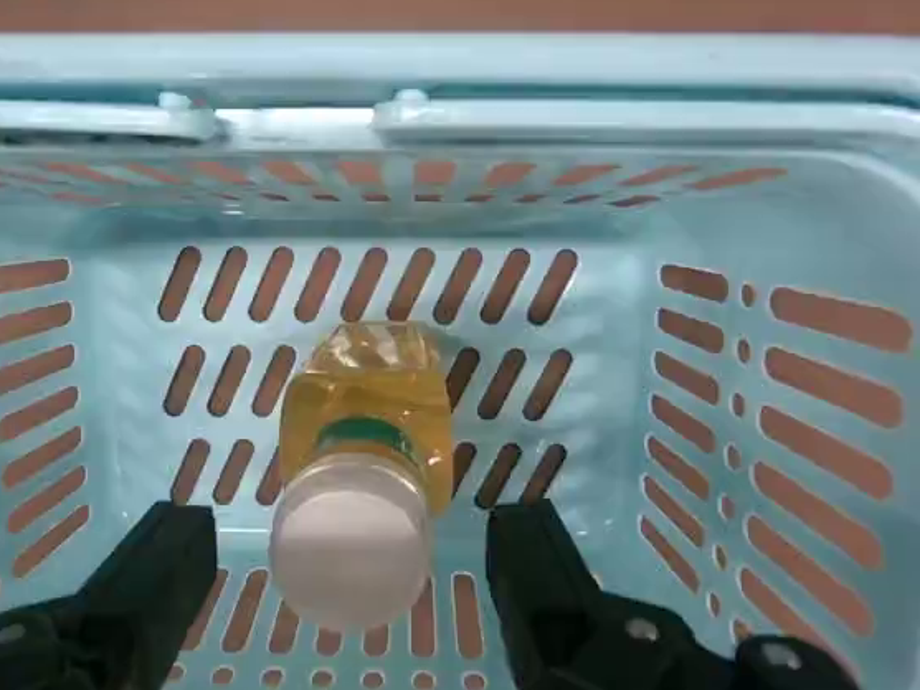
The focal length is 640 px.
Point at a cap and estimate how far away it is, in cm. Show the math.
Pixel: (352, 530)
Edges: (350, 454), (350, 628)
Size in pixels = 628 - 454 = 174 px
True size ≈ 4.1 cm
Depth = focal length × true size / size in pixels = 640 × 4.1 / 174 = 15.1 cm
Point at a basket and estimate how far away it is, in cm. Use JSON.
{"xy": [649, 236], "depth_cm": 27.9}
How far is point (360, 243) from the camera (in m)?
0.297
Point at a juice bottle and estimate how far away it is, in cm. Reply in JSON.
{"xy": [364, 446], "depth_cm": 17.3}
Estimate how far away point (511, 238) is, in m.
0.294
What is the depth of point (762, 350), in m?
0.206
